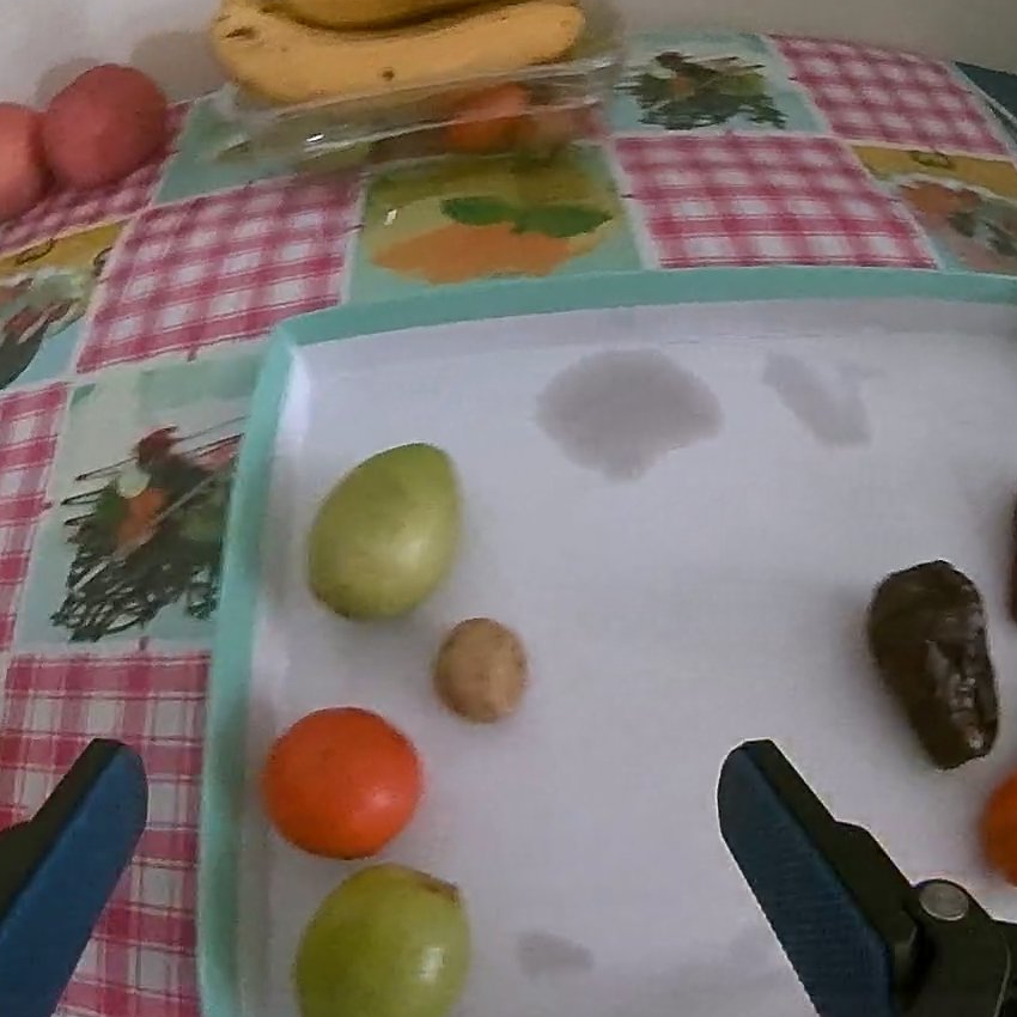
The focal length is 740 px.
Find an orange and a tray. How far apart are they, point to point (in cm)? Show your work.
Orange: at (341, 781), depth: about 16.6 cm
Tray: at (865, 420), depth: about 21.1 cm
Gap across the image: about 19.2 cm
Depth gap = 21.1 - 16.6 = 4.5 cm
Distance = sqrt(gap across the image^2 + depth gap^2) = sqrt(19.2^2 + 4.5^2) = 19.7 cm
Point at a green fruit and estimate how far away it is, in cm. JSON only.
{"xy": [381, 966], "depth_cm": 14.0}
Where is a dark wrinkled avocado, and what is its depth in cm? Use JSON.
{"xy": [925, 615], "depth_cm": 15.4}
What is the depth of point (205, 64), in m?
0.393
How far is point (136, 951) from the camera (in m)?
0.183
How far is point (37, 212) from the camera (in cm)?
38.6
